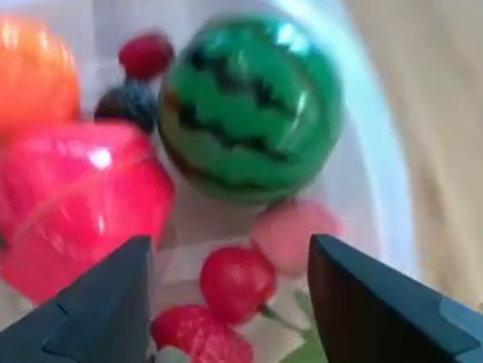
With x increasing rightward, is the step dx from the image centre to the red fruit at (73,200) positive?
No
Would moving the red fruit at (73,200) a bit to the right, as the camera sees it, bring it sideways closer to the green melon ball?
Yes
